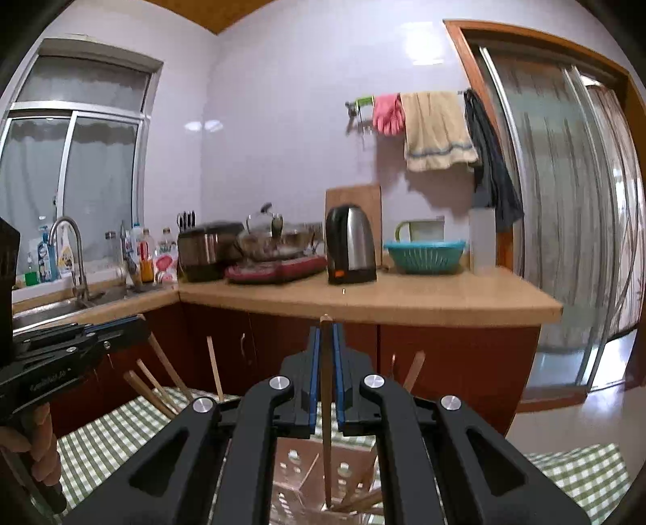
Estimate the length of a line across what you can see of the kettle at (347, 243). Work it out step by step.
True span ≈ 13.6 cm
Opposite edges: (326, 245), (373, 242)
Span in the image = sqrt((373 - 326)^2 + (245 - 242)^2) = 47 px
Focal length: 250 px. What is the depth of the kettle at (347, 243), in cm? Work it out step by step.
Distance = focal length * true span / span in the image = 250 * 13.6 / 47 = 72.3 cm
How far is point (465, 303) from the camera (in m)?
0.438
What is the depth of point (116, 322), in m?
0.126
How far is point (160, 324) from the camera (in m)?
0.727
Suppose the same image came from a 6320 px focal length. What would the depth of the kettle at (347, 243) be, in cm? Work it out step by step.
Distance = focal length * true span / span in the image = 6320 * 13.6 / 47 = 1828.8 cm
